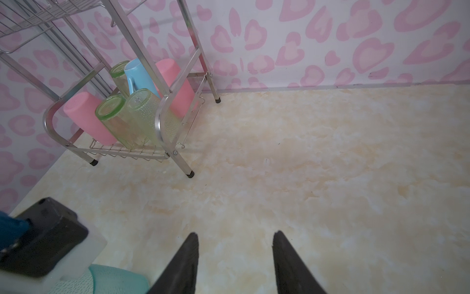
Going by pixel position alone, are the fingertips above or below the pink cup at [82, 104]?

below

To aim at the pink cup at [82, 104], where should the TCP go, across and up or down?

30.9 cm left, 0.9 cm up

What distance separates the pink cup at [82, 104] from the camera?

34.0 cm

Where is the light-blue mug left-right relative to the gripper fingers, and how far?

21.4 cm left

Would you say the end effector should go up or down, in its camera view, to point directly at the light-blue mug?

up

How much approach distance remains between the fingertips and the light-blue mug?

34.8 cm

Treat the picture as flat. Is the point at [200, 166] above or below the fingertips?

above

